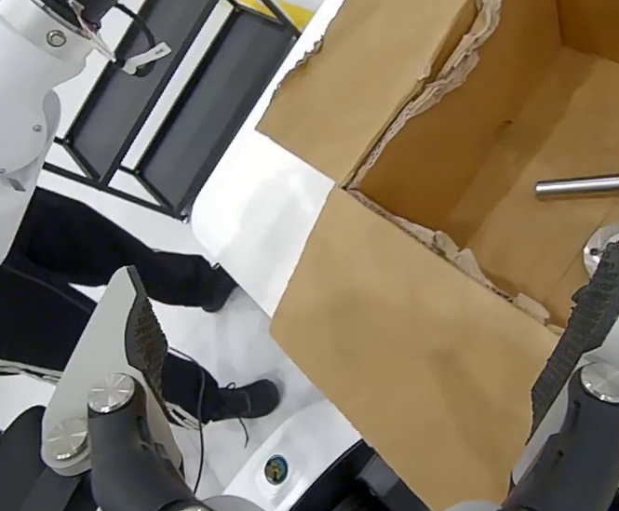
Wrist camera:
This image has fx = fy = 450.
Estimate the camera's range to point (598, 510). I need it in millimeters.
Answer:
The depth is 60 millimeters.
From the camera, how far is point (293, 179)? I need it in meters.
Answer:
Somewhere near 0.539 meters.
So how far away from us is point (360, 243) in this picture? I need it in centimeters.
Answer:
About 28.0 centimeters.
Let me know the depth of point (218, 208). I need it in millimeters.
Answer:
Point (218, 208) sits about 604 millimeters away.
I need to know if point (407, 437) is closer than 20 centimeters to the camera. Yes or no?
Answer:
No.
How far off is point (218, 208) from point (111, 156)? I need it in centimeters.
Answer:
The distance is about 93.5 centimeters.
